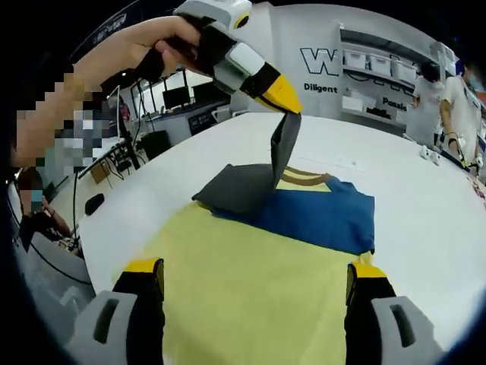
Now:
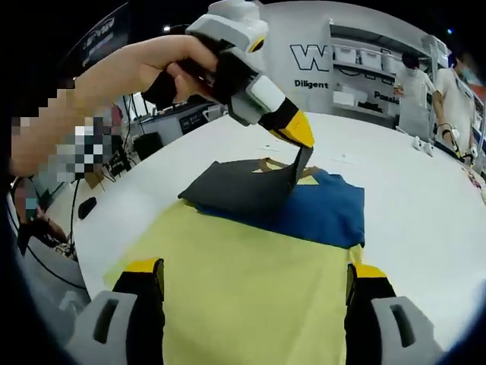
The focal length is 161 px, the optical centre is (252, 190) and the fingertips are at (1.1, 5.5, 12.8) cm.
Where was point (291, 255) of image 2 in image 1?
[303, 260]
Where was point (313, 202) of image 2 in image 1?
[325, 209]
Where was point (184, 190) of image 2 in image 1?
[198, 192]
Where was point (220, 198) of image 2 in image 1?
[235, 202]
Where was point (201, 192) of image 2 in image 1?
[215, 195]
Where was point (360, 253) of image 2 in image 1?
[370, 260]
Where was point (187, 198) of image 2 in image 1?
[202, 201]
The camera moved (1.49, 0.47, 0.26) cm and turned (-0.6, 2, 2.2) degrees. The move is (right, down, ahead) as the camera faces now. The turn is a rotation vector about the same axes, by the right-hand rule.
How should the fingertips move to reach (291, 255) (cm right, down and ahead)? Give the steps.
Match in image 1: (303, 260)
Lens distortion: small
Without the rotation = (303, 260) rotated by (0.6, -2, -2.2) degrees = (299, 255)
Shift in x = 299 − 291 = 8 px, too small to triangulate
Estimated depth ≈ 19.6 cm
Right of the camera ≈ 5.2 cm
Down from the camera ≈ 8.6 cm
From the fingertips = (right, down, depth) − fingertips = (5.2, 8.6, 19.6) − (1.1, 5.5, 12.8) = (4.1, 3.1, 6.8) cm
If I closed now, would that point be between the fingertips? no
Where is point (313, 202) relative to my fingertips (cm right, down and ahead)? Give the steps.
Match in image 1: (325, 209)
Lens distortion: small
Without the rotation = (325, 209) rotated by (0.6, -2, -2.2) degrees = (319, 204)
Shift in x = 319 − 313 = 6 px, too small to triangulate
Estimated depth ≈ 26.0 cm
Right of the camera ≈ 10.4 cm
Down from the camera ≈ 2.1 cm
From the fingertips = (right, down, depth) − fingertips = (10.4, 2.1, 26.0) − (1.1, 5.5, 12.8) = (9.3, -3.4, 13.2) cm
If I closed now, would that point be between the fingertips? no
